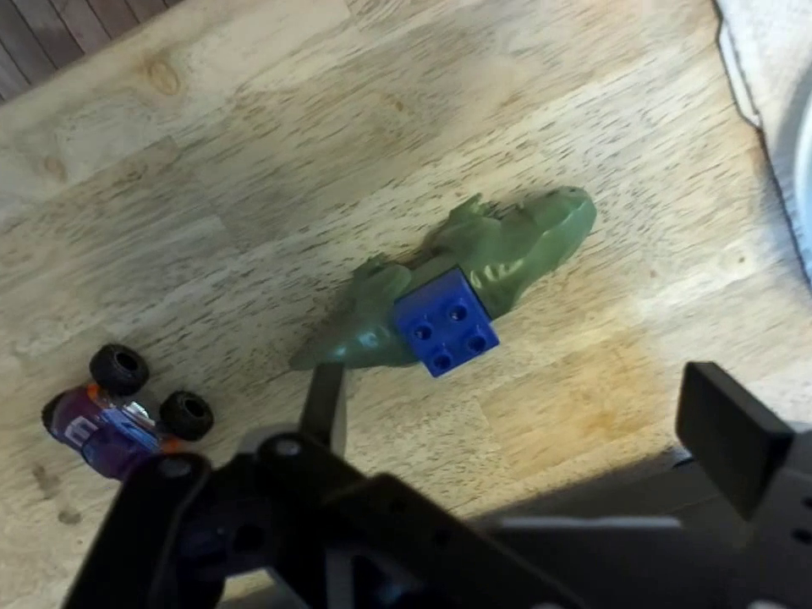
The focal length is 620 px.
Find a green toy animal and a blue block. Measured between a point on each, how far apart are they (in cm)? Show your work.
Green toy animal: at (529, 242), depth ≈ 26.3 cm
Blue block: at (445, 324), depth ≈ 24.7 cm
Offset in the image plane ≈ 5.0 cm
Depth offset = 26.3 − 24.7 = 1.6 cm
Total distance = √(offset in the image plane² + depth offset²) = √(5.0² + 1.6²) = 5.2 cm
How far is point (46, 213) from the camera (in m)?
0.296
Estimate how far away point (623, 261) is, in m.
0.323
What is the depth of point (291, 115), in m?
0.286
